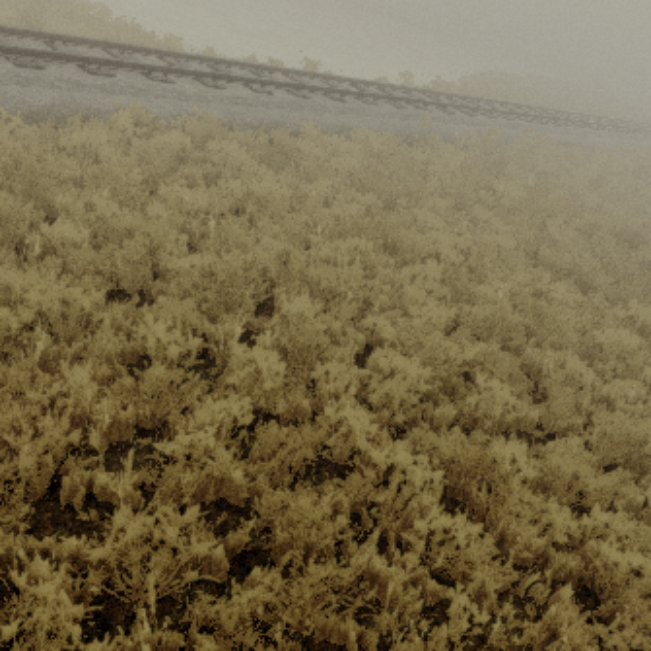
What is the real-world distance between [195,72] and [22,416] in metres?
10.9

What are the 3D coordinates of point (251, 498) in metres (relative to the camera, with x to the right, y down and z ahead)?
(-0.53, 1.35, 5.04)

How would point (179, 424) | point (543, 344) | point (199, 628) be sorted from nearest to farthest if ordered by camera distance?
1. point (199, 628)
2. point (179, 424)
3. point (543, 344)

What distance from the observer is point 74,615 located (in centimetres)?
354

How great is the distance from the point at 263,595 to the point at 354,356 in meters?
3.60

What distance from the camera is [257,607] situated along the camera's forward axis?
4042 millimetres

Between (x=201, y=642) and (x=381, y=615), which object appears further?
(x=381, y=615)

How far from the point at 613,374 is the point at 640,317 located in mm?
1736

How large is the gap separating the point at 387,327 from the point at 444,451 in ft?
7.50

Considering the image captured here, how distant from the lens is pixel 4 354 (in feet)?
19.2

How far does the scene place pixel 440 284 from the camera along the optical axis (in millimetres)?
8732

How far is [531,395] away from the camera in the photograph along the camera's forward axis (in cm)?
732

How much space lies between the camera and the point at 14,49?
11.7 meters

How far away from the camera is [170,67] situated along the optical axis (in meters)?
13.5

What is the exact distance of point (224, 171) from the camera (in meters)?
10.2

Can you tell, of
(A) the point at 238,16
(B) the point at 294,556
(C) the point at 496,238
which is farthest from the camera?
(A) the point at 238,16

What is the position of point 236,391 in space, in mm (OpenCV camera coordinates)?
(-801, 623, 6169)

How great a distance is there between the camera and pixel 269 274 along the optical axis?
24.4 ft

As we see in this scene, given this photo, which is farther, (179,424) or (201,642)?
(179,424)

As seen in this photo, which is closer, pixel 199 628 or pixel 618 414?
pixel 199 628

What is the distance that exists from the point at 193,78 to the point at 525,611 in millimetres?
12693

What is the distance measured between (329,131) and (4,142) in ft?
23.7

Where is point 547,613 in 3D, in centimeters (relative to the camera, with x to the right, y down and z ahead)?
(159, 204, 426)
